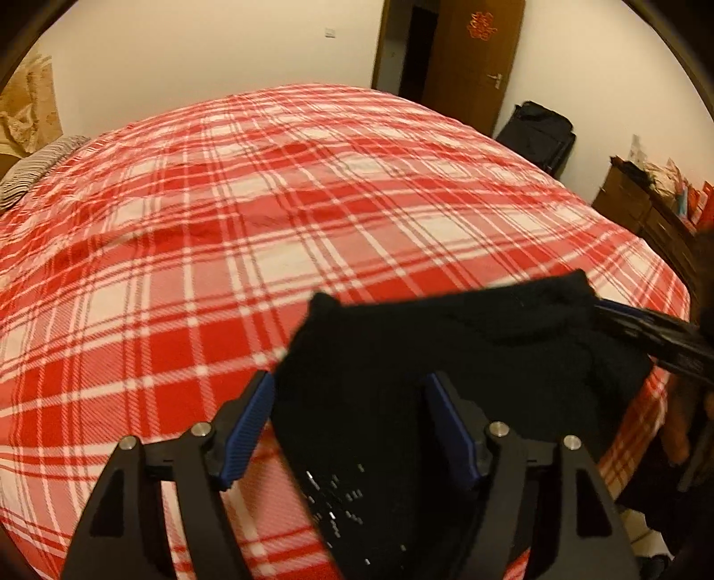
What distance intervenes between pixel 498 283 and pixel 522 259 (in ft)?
0.222

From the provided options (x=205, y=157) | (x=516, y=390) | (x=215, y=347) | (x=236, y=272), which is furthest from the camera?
(x=205, y=157)

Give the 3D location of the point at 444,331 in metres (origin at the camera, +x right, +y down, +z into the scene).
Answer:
(0.053, 0.015, 0.144)

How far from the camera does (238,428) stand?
0.247ft

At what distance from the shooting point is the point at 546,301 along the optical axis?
169 mm

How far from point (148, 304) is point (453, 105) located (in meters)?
2.981

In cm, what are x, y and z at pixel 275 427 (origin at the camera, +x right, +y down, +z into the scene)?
(-3.6, 6.0, 12.0)

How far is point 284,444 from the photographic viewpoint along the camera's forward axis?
114mm

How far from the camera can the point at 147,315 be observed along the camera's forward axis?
0.166 meters

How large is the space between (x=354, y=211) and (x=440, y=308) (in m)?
0.169

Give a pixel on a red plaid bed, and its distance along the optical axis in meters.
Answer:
[268,200], 0.282 meters

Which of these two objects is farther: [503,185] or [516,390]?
[503,185]

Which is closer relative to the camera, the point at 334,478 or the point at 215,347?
the point at 334,478

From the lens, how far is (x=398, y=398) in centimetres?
12.1

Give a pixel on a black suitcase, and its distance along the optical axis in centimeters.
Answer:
[536, 134], 144.1 centimeters

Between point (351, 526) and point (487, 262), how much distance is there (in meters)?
0.247

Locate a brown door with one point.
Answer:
(477, 58)

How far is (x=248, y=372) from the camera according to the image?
15.6cm

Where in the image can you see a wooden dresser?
[647, 209]

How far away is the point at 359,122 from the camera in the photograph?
1.718ft

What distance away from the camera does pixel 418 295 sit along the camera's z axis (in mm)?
211
